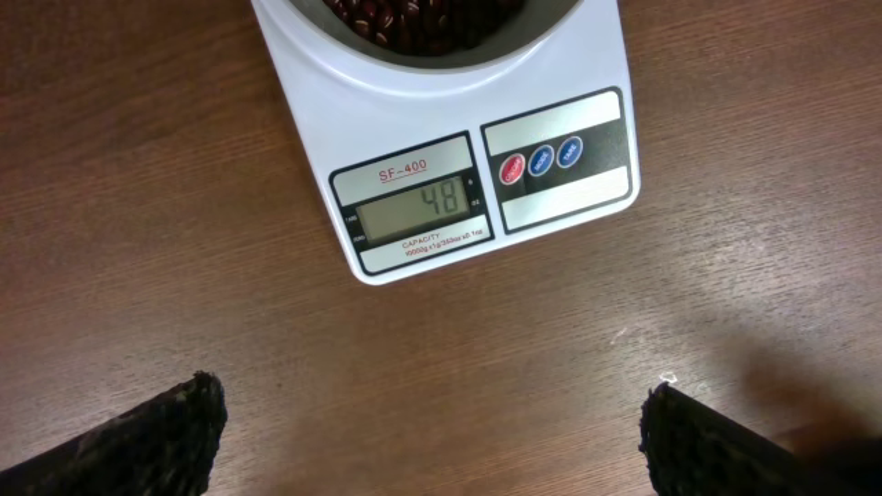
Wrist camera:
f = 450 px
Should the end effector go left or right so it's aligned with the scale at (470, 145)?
Hmm, right.
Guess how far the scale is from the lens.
That's 20.9cm.
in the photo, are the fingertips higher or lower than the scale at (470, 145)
The fingertips are lower in the photo.
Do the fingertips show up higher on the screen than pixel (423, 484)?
Yes.
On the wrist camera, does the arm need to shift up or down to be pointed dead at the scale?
Up, in the image.
